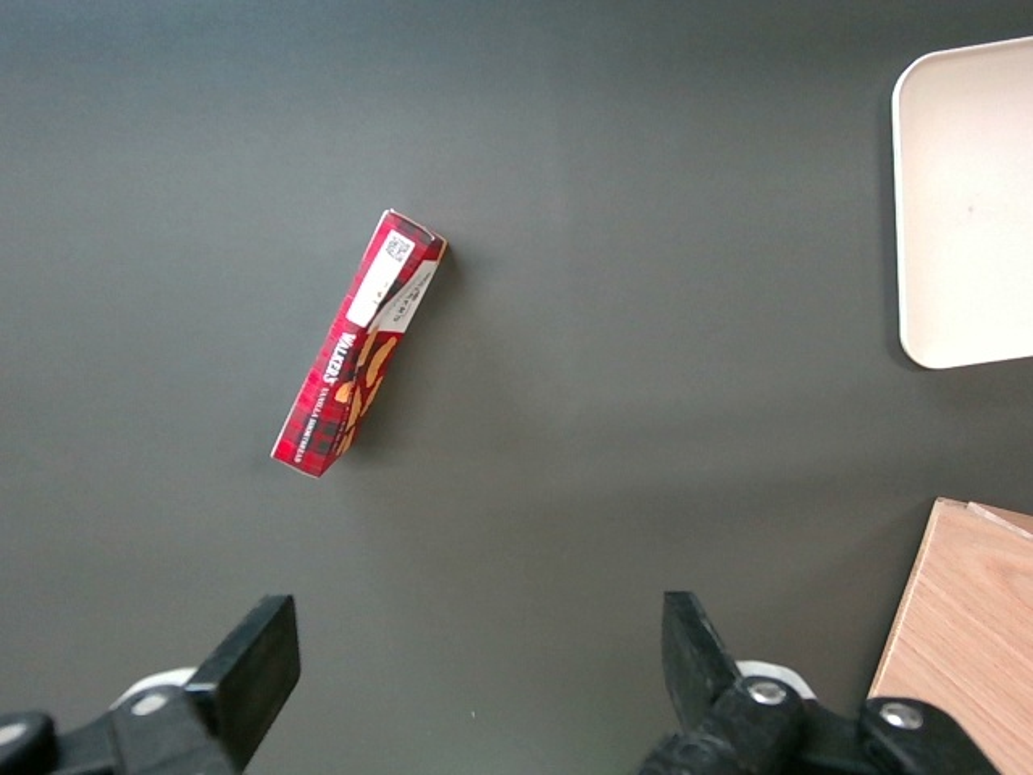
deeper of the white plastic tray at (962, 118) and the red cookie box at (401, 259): white plastic tray
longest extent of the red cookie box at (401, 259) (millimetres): 211
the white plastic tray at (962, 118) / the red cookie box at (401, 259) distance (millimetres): 493
